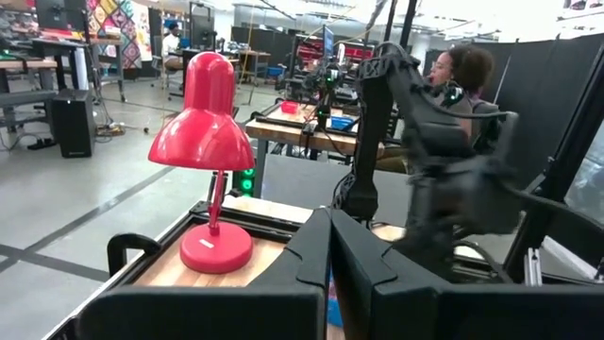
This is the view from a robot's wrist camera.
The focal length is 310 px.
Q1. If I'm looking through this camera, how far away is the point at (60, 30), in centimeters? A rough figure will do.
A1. About 363 cm.

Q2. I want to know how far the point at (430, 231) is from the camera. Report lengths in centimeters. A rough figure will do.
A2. Approximately 35 cm.

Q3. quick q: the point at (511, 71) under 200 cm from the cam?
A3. Nope

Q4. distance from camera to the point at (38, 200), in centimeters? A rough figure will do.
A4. The point at (38, 200) sits about 224 cm away.

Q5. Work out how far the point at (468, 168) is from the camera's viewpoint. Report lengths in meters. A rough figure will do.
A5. It's 0.33 m away.

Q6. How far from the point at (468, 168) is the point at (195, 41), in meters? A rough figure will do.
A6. Estimated: 5.91 m.

